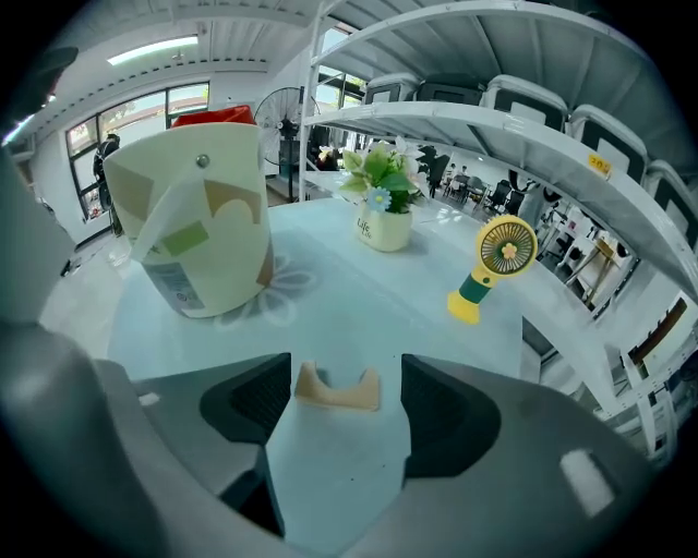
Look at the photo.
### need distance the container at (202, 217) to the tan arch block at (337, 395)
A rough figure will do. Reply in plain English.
They're about 172 millimeters apart.

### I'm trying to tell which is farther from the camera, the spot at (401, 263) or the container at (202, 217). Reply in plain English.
It would be the spot at (401, 263).

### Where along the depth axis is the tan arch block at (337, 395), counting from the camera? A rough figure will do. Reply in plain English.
I'd say 102 millimeters.

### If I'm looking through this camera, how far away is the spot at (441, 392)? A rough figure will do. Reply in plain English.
Close to 51 millimeters.

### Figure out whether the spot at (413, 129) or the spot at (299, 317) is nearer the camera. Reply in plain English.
The spot at (299, 317) is in front.

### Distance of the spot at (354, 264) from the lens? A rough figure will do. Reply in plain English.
271 millimeters.

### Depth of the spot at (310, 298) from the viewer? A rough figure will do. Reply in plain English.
The depth is 203 millimeters.

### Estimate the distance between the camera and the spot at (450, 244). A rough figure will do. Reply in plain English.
Its depth is about 406 millimeters.

